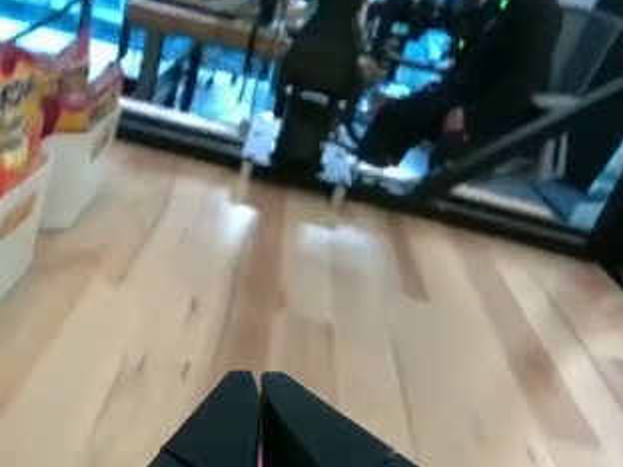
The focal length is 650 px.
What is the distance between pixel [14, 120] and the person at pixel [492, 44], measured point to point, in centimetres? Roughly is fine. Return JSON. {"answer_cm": 201}
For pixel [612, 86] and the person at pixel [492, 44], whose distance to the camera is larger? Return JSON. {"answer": "person at pixel [492, 44]"}
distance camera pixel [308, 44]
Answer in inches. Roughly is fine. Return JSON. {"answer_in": 28}
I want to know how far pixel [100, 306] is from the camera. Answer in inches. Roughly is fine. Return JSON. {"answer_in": 16}
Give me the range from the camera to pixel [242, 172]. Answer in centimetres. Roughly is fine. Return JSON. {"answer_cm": 75}
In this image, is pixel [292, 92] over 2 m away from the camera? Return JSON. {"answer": false}
